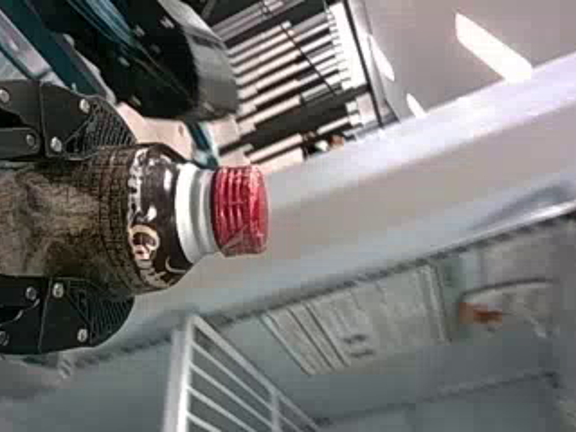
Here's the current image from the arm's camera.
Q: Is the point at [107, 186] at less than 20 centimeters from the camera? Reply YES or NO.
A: YES
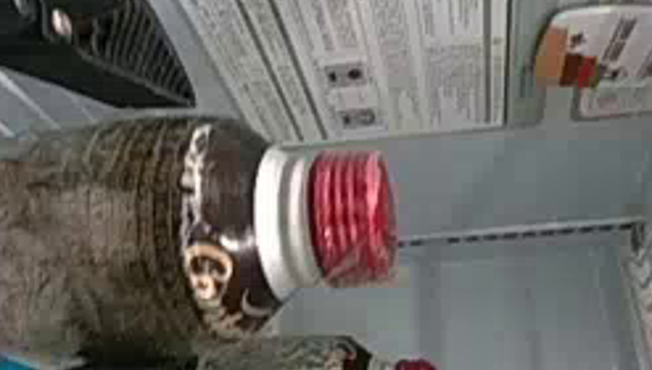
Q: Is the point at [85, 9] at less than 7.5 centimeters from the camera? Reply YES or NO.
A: NO
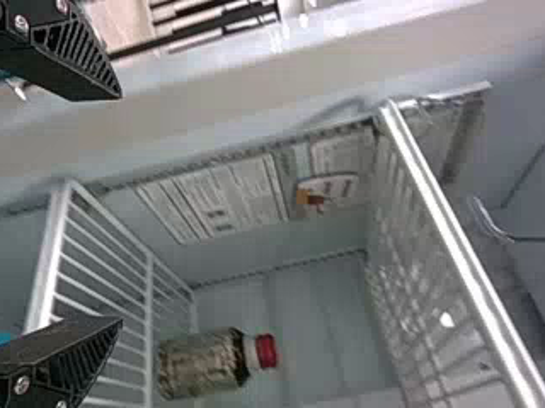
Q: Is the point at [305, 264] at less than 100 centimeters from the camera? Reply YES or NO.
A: YES
